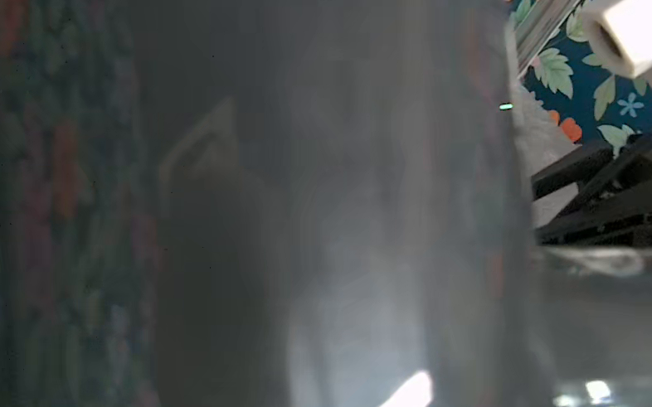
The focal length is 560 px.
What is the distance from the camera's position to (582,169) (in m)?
0.276

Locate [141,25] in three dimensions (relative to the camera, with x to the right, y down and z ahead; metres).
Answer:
(-0.018, -0.016, 0.051)

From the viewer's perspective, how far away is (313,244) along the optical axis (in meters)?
0.053

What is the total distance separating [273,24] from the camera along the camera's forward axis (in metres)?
0.053

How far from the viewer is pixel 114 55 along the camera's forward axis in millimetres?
51

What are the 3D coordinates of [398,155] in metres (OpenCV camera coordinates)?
(0.007, -0.005, 0.058)

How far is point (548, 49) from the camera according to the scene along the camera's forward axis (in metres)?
0.843

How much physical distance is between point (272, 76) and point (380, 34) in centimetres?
1.3

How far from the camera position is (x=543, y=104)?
0.867 m

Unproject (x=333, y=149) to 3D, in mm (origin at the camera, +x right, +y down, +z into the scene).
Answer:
(0, -5, 54)

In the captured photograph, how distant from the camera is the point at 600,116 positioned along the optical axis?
809mm

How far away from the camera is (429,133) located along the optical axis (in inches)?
2.39

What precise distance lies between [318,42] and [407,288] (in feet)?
0.080

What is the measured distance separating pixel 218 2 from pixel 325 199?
0.021 meters

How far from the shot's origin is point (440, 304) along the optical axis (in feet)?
0.196

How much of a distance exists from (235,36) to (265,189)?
0.046 ft
